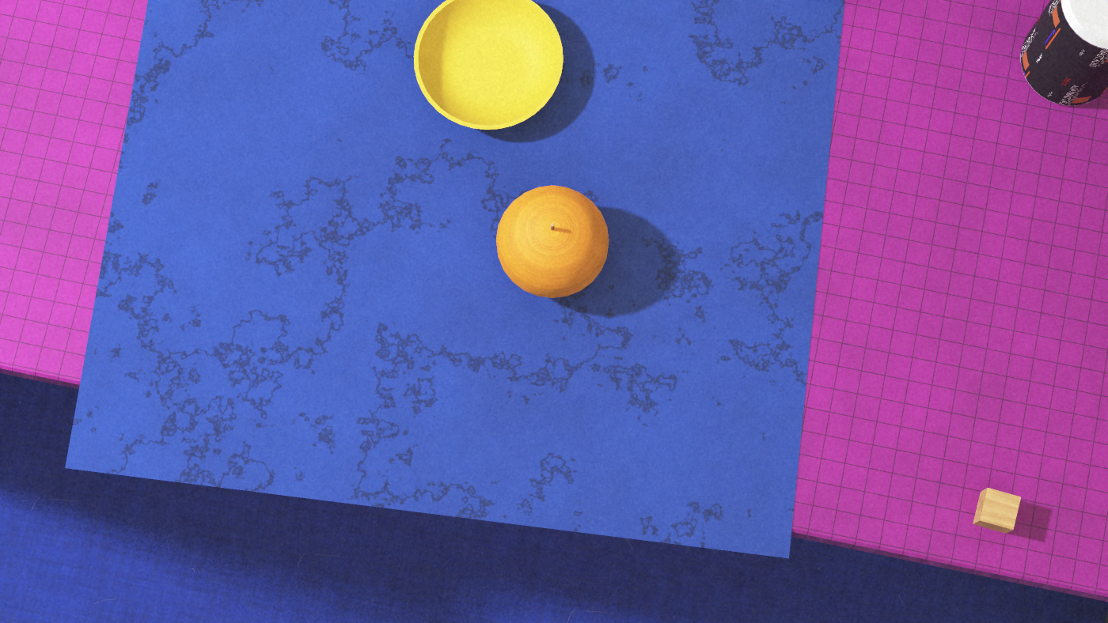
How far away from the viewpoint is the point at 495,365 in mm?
1332

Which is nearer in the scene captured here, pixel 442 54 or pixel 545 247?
pixel 545 247

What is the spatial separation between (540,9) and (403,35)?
9.9 centimetres

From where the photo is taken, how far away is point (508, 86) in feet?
4.490

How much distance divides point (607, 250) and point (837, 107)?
19.9 centimetres

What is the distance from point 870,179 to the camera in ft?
4.458

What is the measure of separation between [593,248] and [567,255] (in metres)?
0.020

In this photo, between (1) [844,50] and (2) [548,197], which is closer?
(2) [548,197]

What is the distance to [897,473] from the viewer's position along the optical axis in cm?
131.6

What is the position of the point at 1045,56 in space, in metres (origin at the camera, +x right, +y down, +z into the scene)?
(0.326, -0.169, 1.317)

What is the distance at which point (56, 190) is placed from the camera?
1.358m

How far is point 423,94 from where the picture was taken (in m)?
1.346

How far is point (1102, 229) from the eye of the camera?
53.19 inches

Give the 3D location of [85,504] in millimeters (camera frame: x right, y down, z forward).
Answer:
(-483, 199, 2051)

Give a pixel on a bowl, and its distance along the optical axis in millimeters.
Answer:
(488, 61), 1372 millimeters

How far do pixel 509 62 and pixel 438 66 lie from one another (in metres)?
0.049

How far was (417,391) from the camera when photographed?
52.29 inches
